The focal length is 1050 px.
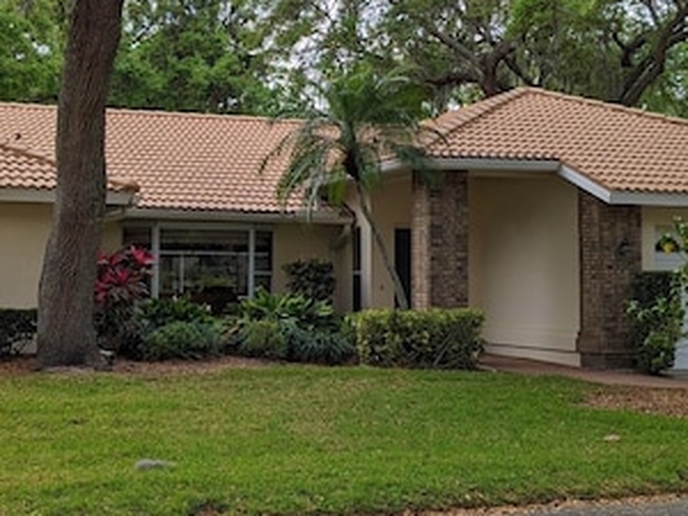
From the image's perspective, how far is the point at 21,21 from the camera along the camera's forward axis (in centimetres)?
3035

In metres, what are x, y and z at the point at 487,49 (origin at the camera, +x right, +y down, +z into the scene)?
(4.12, -6.02, 30.03)

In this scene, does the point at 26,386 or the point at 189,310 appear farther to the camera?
the point at 189,310

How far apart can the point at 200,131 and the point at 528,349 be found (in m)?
9.16

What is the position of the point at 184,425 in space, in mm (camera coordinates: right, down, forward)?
(-1453, 1517, 9606)

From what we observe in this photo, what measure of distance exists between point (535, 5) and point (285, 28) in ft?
23.2

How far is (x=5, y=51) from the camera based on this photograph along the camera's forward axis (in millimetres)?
30070

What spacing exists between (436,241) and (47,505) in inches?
378

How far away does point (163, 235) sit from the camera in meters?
19.1

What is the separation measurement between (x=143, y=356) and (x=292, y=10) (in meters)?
16.7

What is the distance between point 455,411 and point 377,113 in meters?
5.48

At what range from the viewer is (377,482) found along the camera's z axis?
7481 mm

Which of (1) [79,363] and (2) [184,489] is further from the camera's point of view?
(1) [79,363]

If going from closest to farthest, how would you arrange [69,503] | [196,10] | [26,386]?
[69,503]
[26,386]
[196,10]

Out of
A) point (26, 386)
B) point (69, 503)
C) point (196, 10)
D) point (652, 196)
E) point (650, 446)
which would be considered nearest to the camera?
point (69, 503)

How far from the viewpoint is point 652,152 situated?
17.1 metres

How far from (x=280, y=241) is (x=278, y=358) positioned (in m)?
4.96

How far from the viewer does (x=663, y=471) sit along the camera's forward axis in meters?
8.28

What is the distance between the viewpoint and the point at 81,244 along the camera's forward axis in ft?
43.6

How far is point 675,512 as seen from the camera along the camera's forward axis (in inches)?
286

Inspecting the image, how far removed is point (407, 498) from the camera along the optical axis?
7.18 metres

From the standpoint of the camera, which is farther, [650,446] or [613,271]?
[613,271]

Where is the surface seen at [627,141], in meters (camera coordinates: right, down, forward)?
(4.70, -1.95, 17.48)
